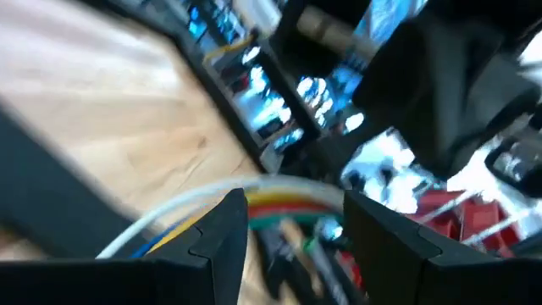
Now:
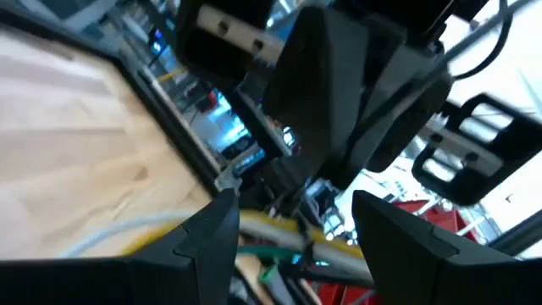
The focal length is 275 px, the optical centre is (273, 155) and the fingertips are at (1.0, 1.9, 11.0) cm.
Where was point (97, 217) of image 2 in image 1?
[176, 175]
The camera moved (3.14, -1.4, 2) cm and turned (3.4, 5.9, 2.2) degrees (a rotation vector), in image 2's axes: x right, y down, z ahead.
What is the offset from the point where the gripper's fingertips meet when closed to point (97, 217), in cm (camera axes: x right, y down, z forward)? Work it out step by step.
Match in image 1: (176, 175)
Lens distortion: small
Without the rotation = (176, 175) rotated by (-3.4, -5.9, -2.2) degrees = (143, 197)
Disparity in x = 143 - 97 = 46 px
Pixels from centre = 143 - 273 = -130 px
Depth = (focal length * move right - pixels from centre * move ahead) / disparity = (275 * 3.14 - (-130) * 2) / 46 = (863.5 - (-260)) / 46 = 1123.5 / 46 = 24.4 cm
Right of the camera ≈ -15.8 cm
Down from the camera ≈ 5.6 cm
Offset = (right, down, depth) - fingertips = (-15.8, 5.6, 24.4) - (1.0, 1.9, 11.0) = (-16.8, 3.7, 13.4) cm
Between the fingers? no
